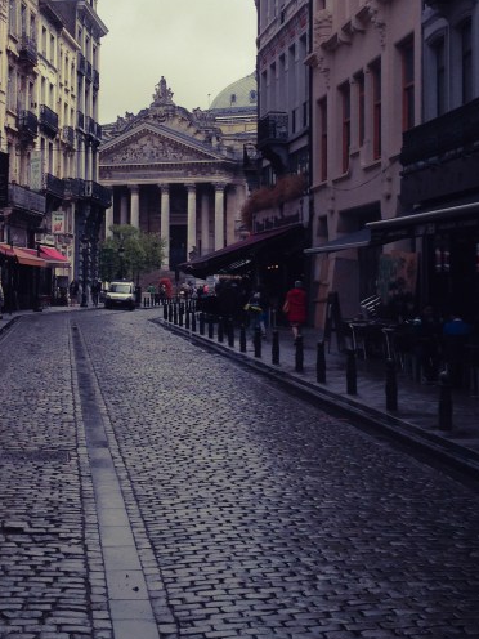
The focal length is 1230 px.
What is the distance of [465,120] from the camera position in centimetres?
2333

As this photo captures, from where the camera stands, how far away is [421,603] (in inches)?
264

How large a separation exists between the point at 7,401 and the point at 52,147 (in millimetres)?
56750

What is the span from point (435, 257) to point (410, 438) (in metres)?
14.7

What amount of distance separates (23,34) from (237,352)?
1511 inches

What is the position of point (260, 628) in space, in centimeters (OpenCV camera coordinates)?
(10, 150, 619)

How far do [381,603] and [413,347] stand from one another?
13881 millimetres

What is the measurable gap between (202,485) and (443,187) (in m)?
15.1

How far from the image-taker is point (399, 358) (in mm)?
22782

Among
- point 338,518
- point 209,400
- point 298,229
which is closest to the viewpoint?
point 338,518

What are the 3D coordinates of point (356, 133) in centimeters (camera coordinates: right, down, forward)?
(324, -516, 3394)

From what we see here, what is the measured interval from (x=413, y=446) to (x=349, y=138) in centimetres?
2315

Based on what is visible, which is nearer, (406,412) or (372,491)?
(372,491)

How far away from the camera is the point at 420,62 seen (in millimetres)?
27475

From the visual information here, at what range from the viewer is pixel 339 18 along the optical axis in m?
35.8

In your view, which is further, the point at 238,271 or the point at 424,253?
the point at 238,271

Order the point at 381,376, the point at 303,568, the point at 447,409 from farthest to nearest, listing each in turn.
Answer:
the point at 381,376, the point at 447,409, the point at 303,568

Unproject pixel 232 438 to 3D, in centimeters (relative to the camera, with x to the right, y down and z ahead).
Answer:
(-8, 127, 1341)

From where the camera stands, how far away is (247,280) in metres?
46.3

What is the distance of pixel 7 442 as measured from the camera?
1284cm

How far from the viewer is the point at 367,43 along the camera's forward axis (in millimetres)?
32659

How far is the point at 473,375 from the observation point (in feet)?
61.3

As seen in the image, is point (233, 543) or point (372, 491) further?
point (372, 491)
